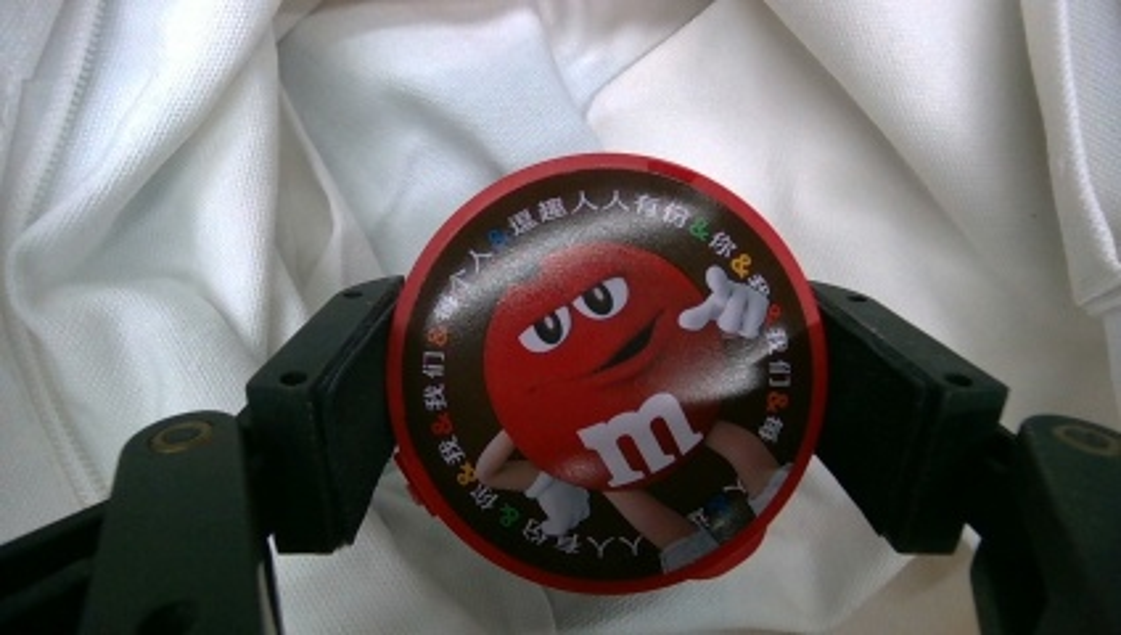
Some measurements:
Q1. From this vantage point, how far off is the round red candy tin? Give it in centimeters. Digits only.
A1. 7.8

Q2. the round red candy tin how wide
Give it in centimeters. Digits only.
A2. 6.1

